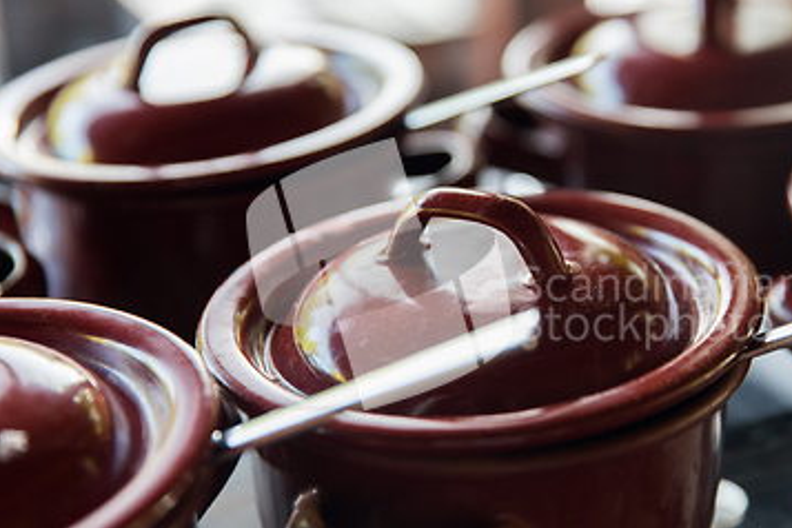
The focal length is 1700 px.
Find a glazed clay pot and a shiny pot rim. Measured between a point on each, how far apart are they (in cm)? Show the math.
Glazed clay pot: at (498, 466), depth ≈ 37.8 cm
Shiny pot rim: at (500, 427), depth ≈ 37.5 cm
Offset in the image plane ≈ 0.9 cm
Depth offset = 37.8 - 37.5 = 0.3 cm
Total distance = √(offset in the image plane² + depth offset²) = √(0.9² + 0.3²) = 0.9 cm
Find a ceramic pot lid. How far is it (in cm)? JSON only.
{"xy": [480, 291], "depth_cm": 41.4}
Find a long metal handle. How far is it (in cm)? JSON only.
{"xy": [382, 384], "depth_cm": 38.5}
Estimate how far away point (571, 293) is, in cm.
41.2
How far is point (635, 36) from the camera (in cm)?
60.0
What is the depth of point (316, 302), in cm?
42.7
